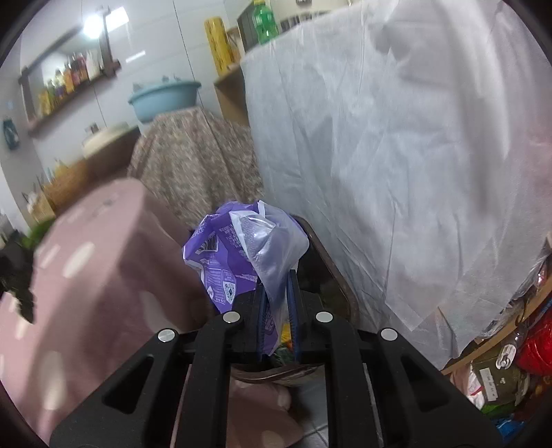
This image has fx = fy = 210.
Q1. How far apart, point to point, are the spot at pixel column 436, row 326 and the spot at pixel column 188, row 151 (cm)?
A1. 86.7 centimeters or so.

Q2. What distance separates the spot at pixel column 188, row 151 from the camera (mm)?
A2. Somewhere near 734 millimeters.

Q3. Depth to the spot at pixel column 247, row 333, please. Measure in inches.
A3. 2.9 inches.

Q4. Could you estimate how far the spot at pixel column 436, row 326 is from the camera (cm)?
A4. Somewhere near 17.6 centimeters.

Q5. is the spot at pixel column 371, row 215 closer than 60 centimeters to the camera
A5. Yes.

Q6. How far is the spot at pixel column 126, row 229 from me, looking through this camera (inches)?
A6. About 8.7 inches.

